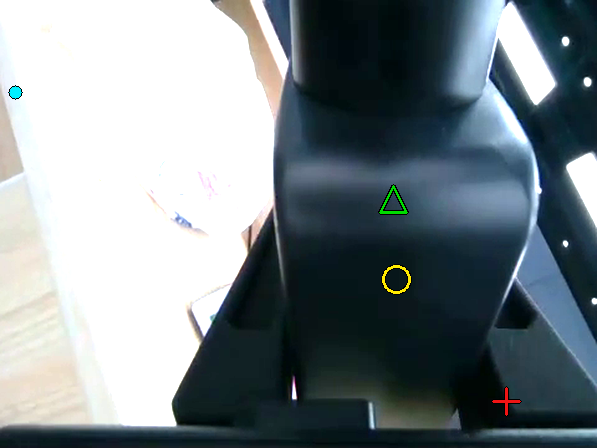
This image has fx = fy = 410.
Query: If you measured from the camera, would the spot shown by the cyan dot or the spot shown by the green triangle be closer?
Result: the spot shown by the green triangle
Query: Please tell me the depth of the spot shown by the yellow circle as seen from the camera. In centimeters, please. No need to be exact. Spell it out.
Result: six centimetres
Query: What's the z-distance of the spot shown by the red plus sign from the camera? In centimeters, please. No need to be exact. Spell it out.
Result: six centimetres
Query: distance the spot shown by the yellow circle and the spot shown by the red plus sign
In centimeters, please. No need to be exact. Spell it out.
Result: three centimetres
